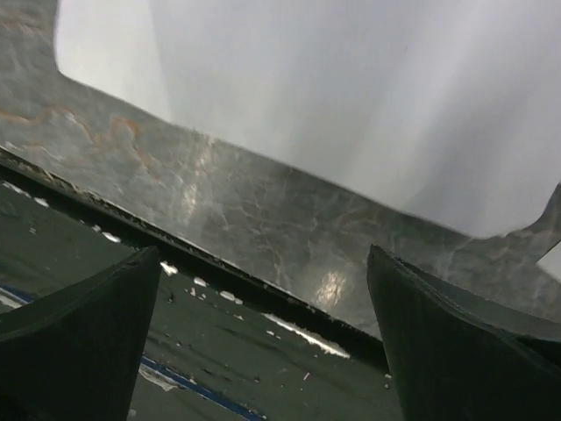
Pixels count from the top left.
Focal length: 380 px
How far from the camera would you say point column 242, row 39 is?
14.8 cm
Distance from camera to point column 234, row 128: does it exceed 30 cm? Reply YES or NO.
NO
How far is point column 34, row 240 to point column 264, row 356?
13.4 cm
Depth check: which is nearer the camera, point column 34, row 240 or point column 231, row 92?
point column 231, row 92
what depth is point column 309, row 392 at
18.4 cm
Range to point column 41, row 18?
16.1 cm
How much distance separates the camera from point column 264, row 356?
18.4 cm
